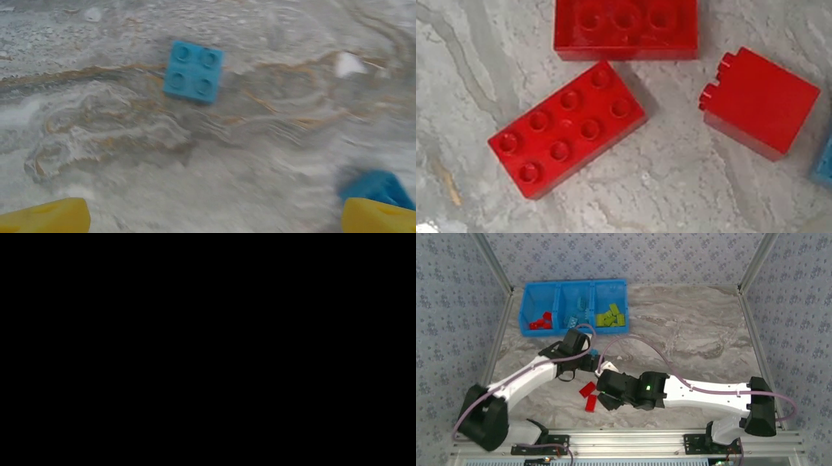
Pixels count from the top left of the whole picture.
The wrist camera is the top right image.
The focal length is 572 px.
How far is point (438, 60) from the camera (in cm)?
27.6
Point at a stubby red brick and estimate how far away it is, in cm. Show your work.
Position in the image: (760, 102)
Endpoints: (715, 79), (802, 128)
Apparent size = √((802 − 715)² + (128 − 79)²) = 100 px
Real size ≈ 4.1 cm
Distance = focal length × real size ÷ apparent size = 572 × 4.1 ÷ 100 = 23.5 cm
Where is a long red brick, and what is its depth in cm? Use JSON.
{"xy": [568, 128], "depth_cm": 24.9}
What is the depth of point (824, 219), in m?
0.259
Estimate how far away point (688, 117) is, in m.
0.268
